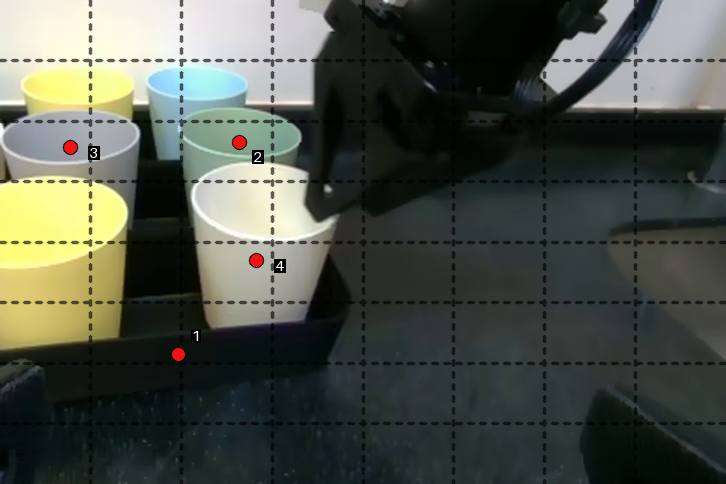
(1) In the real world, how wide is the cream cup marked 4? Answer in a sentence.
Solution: I'd put it at 69 mm.
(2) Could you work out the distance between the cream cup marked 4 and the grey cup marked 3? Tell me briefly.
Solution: Around 160 mm, point to point.
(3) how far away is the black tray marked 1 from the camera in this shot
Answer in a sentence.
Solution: I'd estimate 274 mm.
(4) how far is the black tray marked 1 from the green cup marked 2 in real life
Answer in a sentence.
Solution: My estimate is 167 mm.
